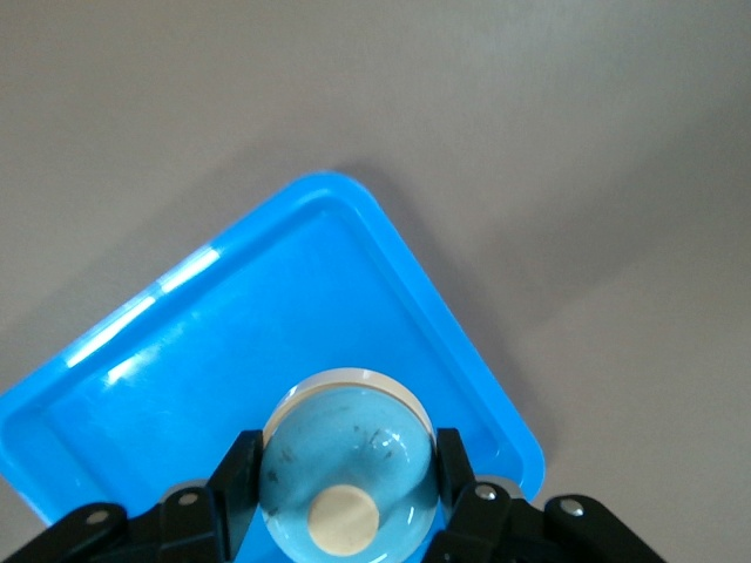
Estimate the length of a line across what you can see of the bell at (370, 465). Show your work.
Physical size ≈ 5.3 cm
Edges: (261, 465), (434, 465)
Apparent size = 434 - 261 = 173 px
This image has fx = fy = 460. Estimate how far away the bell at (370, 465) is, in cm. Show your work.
Distance = focal length * physical size / apparent size = 460 * 5.3 / 173 = 14.1 cm
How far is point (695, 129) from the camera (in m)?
0.28
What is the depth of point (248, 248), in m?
0.29
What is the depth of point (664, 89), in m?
0.28
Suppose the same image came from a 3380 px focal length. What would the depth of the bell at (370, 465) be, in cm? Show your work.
Distance = focal length * physical size / apparent size = 3380 * 5.3 / 173 = 103.5 cm
